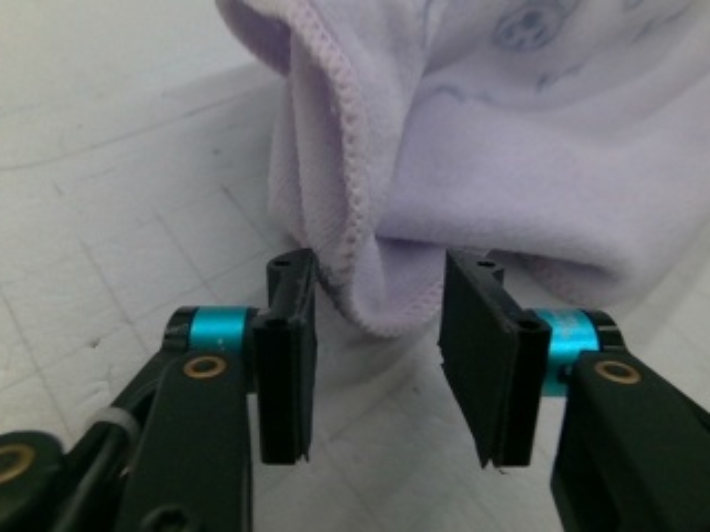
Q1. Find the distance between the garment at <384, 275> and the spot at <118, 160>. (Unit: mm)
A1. roughly 84 mm

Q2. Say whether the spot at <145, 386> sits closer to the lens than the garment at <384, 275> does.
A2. yes

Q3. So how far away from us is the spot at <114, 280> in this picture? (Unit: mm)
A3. Maybe 113 mm.

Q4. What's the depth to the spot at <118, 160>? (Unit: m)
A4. It's about 0.134 m away.

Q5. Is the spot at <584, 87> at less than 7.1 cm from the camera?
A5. no

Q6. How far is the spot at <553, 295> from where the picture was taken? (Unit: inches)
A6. 5.1 in from the camera.

